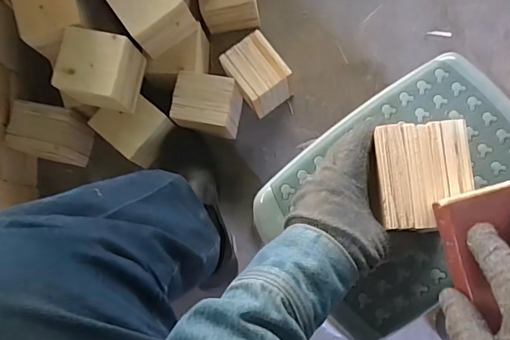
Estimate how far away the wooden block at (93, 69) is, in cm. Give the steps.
Opposite edges: (56, 59), (143, 79)
Physical size: about 14.3 cm
Apparent size = sqrt((143 - 56)^2 + (79 - 59)^2) = 89 px
Focal length: about 440 px
Distance = focal length * physical size / apparent size = 440 * 14.3 / 89 = 70.7 cm
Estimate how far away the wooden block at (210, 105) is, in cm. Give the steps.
Opposite edges: (172, 96), (241, 110)
Physical size: about 12.4 cm
Apparent size = sqrt((241 - 172)^2 + (110 - 96)^2) = 70 px
Distance = focal length * physical size / apparent size = 440 * 12.4 / 70 = 77.9 cm
